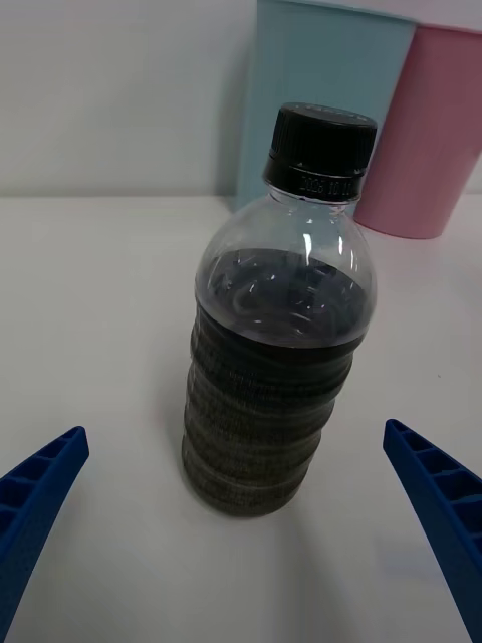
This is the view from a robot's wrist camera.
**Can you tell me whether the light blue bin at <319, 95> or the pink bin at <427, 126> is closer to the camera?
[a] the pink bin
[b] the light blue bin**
[b]

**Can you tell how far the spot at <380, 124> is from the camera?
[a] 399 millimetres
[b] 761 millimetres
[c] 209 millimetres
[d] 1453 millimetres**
[a]

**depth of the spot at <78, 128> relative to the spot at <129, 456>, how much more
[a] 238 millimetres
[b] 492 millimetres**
[a]

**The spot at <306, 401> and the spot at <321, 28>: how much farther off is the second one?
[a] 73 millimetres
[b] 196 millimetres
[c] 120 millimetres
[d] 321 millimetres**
[b]

